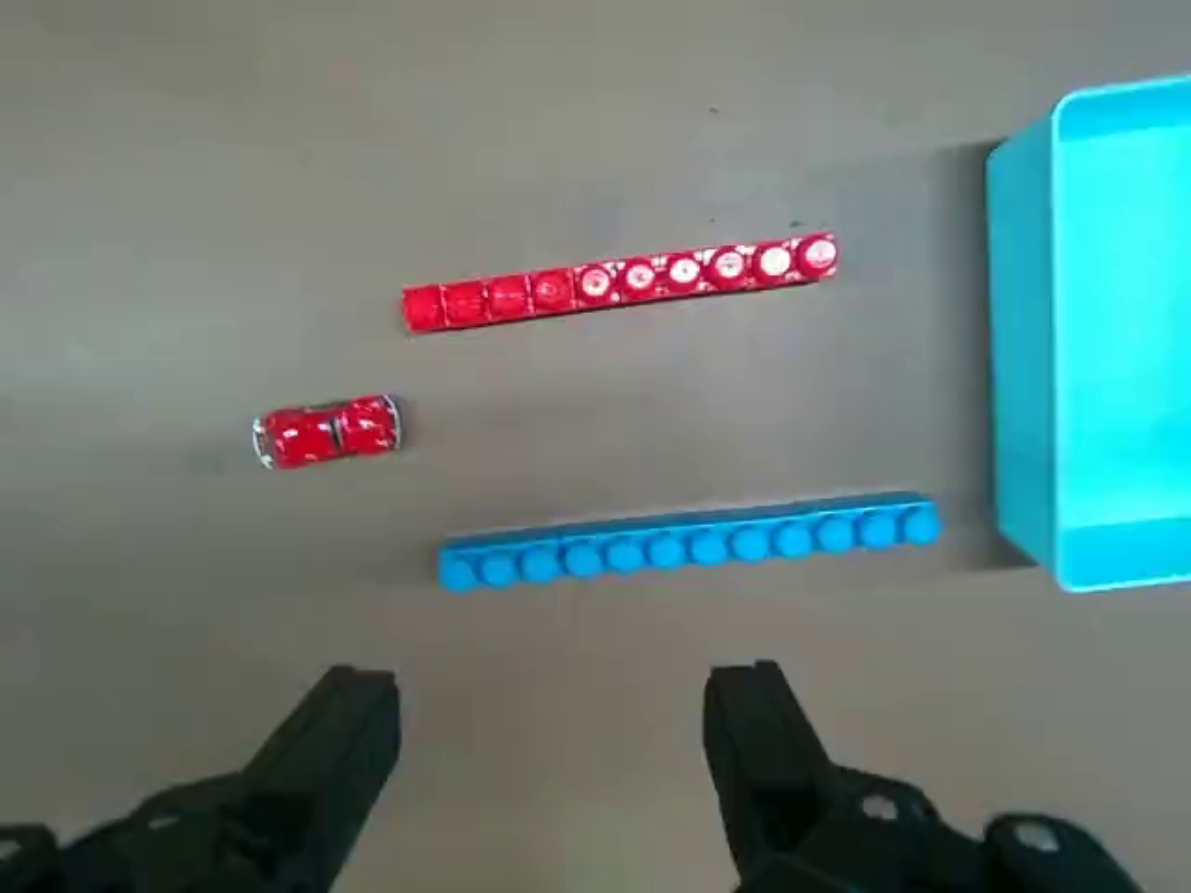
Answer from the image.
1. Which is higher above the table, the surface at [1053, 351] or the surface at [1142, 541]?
the surface at [1053, 351]
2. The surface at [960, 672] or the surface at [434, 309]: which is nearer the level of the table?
the surface at [960, 672]
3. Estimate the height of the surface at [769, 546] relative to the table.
approximately 4.8cm
